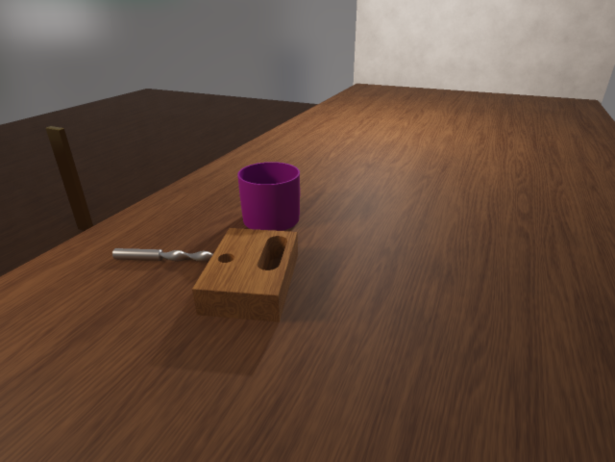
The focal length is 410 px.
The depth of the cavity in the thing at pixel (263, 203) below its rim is 62 millimetres.
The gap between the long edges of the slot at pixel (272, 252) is 22 millimetres.
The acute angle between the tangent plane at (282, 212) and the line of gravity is 2 degrees.
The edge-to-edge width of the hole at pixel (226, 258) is 17 millimetres.
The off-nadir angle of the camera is 60 degrees.
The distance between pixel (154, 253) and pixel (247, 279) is 139 millimetres.
